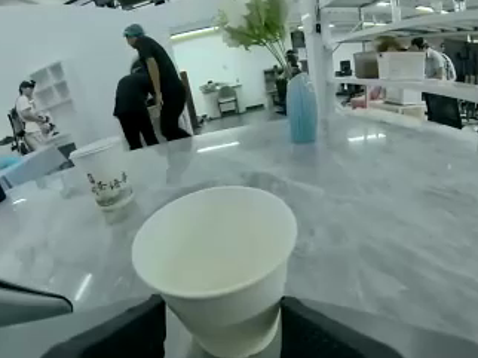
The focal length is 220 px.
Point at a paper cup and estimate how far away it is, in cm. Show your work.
Position in the image: (103, 159)
Endpoints: (87, 182), (126, 167)
Size in pixels = √((126 - 87)² + (182 - 167)²) = 42 px
Physical size ≈ 5.6 cm
Depth = focal length × physical size / size in pixels = 220 × 5.6 / 42 = 29.3 cm
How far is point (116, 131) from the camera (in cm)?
344.1
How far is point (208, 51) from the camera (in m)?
4.82
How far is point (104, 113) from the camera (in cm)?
330.3
